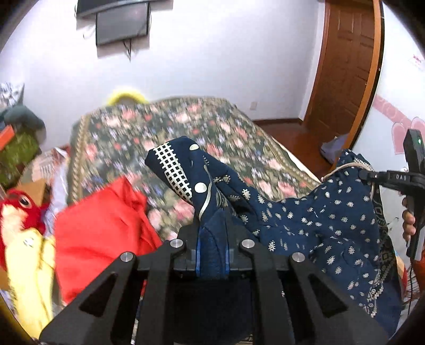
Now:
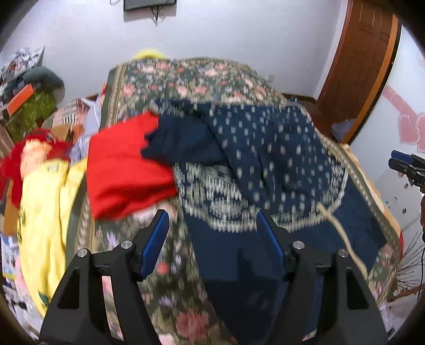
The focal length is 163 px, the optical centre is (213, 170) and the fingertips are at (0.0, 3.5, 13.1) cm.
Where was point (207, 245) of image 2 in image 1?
out of view
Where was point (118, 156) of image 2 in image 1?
[84, 247]
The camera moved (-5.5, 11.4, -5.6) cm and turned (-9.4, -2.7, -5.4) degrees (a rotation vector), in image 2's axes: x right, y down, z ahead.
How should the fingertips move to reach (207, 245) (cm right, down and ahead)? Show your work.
Match in image 1: out of view, so can't triangulate
Depth by eye: about 19.8 cm
Right of the camera: about -0.8 cm
Down from the camera: about 9.9 cm
From the fingertips = (right, down, depth) - fingertips = (-0.8, 9.9, 19.8) - (0.0, 3.5, 13.1) = (-0.8, 6.4, 6.7) cm
Would closing now pinch that exact spot? no
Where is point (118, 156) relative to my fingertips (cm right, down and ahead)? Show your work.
Match in image 1: (84, 247)
Lens distortion: too large to triangulate
Depth by eye: about 26.9 cm
Right of the camera: about -17.8 cm
Down from the camera: about -2.6 cm
From the fingertips = (right, down, depth) - fingertips = (-17.8, -2.6, 26.9) - (0.0, 3.5, 13.1) = (-17.8, -6.1, 13.8) cm
Would closing now pinch that exact spot? no
